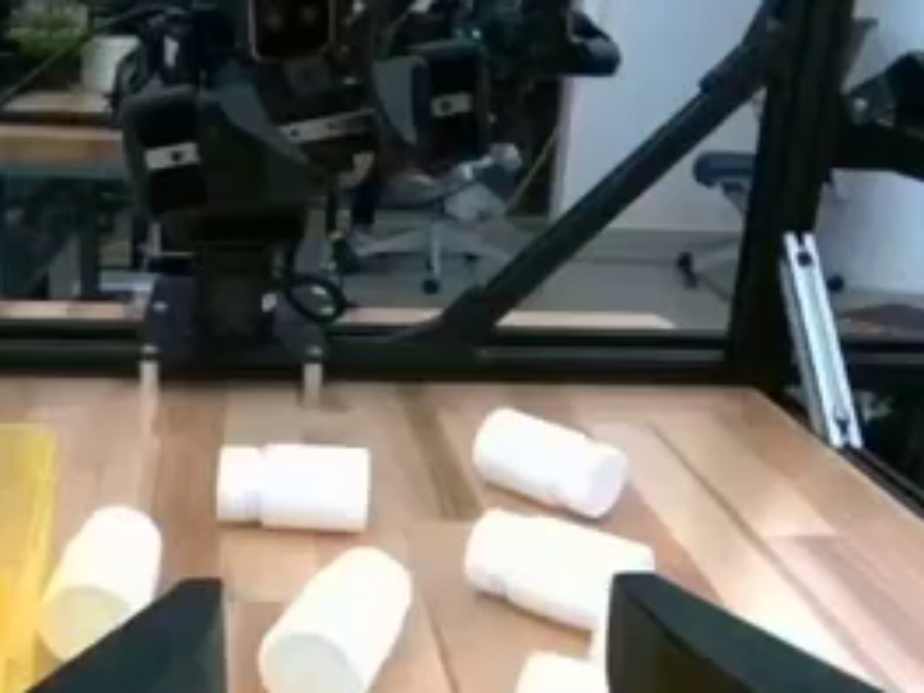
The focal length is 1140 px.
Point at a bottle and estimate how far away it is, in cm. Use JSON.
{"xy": [292, 488], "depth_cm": 54.3}
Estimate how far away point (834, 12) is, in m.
0.69
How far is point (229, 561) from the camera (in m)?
0.52
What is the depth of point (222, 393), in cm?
73.3
